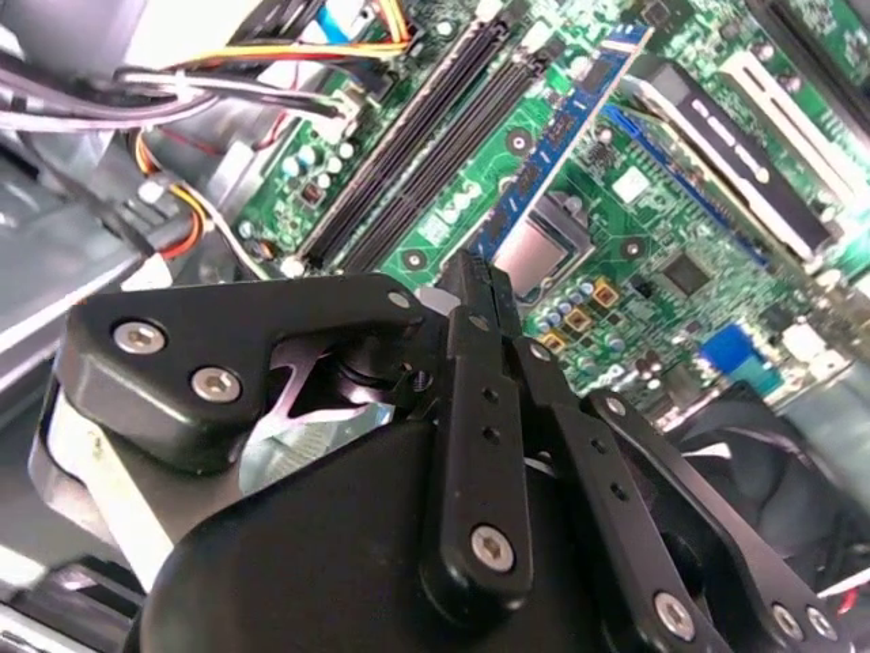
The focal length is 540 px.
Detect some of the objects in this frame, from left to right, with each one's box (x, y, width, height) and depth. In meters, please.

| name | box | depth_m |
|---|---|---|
| green motherboard | [239, 0, 631, 422] | 0.195 |
| black RAM slot | [302, 0, 225, 268] | 0.217 |
| black RAM slot | [341, 39, 223, 234] | 0.233 |
| black RAM slot | [745, 0, 125, 147] | 0.218 |

